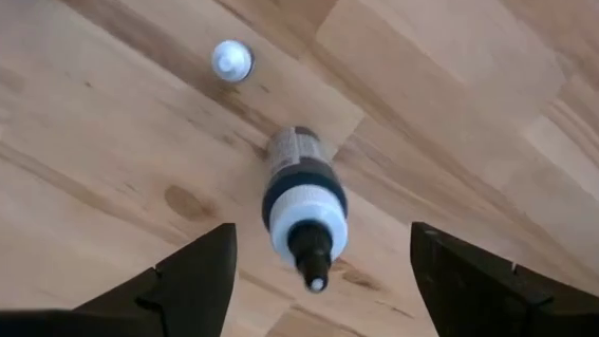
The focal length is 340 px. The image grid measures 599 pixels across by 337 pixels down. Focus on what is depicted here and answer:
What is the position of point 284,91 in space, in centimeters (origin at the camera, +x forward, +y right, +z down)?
(19.4, -0.8, -4.3)

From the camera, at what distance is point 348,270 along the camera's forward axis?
237mm

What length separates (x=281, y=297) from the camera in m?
0.24

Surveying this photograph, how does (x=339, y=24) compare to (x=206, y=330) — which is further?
(x=339, y=24)

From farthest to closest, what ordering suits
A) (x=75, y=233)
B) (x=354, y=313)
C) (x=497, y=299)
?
(x=354, y=313) → (x=75, y=233) → (x=497, y=299)

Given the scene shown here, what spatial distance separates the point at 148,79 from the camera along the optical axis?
0.19 m

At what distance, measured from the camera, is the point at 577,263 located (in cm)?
24.3

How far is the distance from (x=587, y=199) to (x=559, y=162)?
37 mm

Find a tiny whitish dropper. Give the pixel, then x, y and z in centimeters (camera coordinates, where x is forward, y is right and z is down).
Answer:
[232, 59], at (14.6, -2.8, -4.6)

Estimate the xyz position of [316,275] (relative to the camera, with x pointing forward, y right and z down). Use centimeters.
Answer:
(9.8, 0.5, 3.1)

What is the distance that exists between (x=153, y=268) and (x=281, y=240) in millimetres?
54

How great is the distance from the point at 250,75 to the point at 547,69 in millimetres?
171

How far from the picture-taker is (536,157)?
0.709 ft

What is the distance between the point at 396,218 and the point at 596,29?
0.15m

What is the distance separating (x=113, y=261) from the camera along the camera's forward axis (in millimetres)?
226

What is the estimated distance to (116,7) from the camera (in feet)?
0.57

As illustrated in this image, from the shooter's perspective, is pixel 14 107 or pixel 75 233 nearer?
pixel 14 107

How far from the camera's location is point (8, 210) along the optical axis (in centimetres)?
20.8
